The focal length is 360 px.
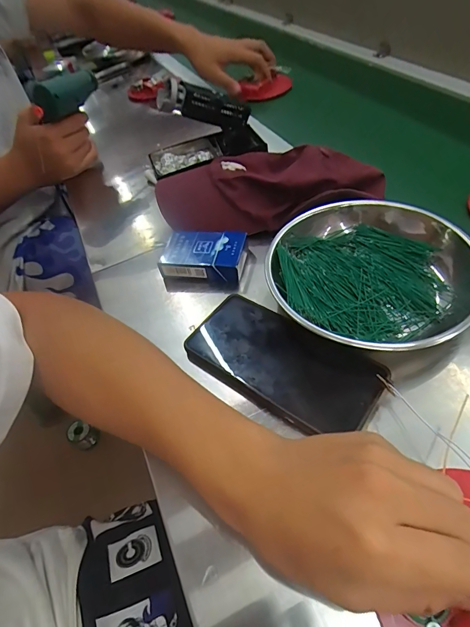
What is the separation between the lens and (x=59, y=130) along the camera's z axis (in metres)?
0.540

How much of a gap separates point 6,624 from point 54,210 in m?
0.739

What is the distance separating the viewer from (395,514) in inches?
6.37

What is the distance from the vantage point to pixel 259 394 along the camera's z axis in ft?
0.934

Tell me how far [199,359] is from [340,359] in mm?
122

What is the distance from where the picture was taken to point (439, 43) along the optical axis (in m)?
0.762

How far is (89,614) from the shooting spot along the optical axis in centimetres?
30.1

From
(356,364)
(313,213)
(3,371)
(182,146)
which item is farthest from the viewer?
(182,146)

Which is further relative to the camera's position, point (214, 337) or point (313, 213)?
point (313, 213)

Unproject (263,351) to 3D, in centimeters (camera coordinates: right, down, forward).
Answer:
(2.4, 3.3, 30.8)

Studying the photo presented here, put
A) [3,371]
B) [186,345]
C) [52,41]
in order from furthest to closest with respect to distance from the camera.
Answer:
[52,41] → [186,345] → [3,371]

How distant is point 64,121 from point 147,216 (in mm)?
212

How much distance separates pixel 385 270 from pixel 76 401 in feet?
0.984

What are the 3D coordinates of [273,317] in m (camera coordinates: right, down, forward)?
(0.035, 0.004, 0.330)

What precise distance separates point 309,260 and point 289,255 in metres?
0.022

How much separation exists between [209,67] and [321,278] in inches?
22.89

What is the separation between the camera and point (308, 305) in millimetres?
323

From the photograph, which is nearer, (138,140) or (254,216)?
(254,216)

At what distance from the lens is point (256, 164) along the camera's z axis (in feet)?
1.524

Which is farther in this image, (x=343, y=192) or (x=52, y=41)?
(x=52, y=41)

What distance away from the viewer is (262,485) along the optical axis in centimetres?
19.7

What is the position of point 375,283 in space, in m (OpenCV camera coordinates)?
(0.132, -0.028, 0.337)

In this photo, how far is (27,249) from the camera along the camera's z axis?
72.7 cm
